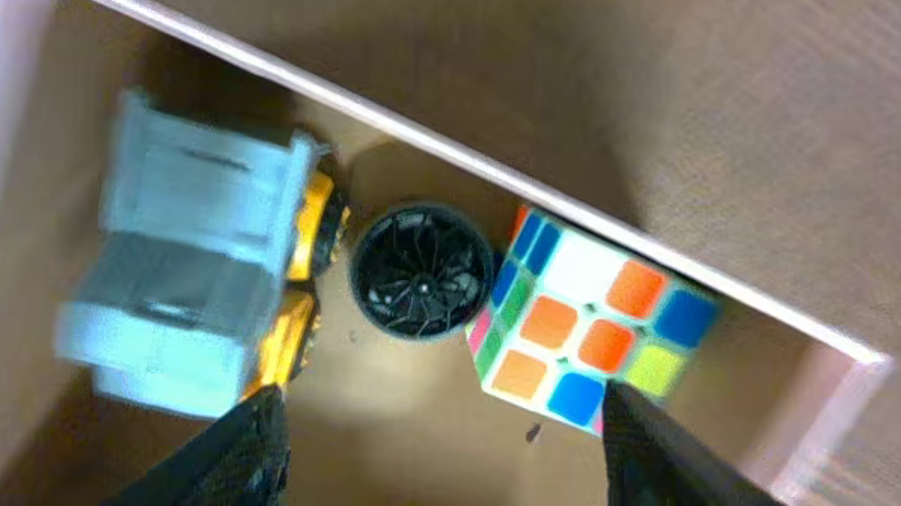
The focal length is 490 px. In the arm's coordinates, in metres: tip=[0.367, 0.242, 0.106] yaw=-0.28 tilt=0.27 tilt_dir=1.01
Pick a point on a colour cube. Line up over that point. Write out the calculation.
Colour cube: at (594, 318)
Going straight down, the gripper lands at: (414, 290)
Gap right in the picture ≈ 0.053 m
Gap up in the picture ≈ 0.000 m
Picture right, in the arm's axes = (cos(yaw), sin(yaw)) = (cos(-0.28), sin(-0.28)) = (0.961, -0.276)
Picture up, in the arm's axes = (-sin(yaw), cos(yaw)) = (0.276, 0.961)
Move = gap right * picture right + gap up * picture up = 0.053 * (0.961, -0.276) + 0.000 * (0.276, 0.961) = (0.051, -0.015) m
Goal = tip + move = (0.367, 0.242) + (0.051, -0.015) = (0.418, 0.227) m
Length of the move = sqrt(0.051^2 + (-0.015)^2) = 0.053 m
Lined up already (within 0.02 m)? 0.053 >= 0.02, so no
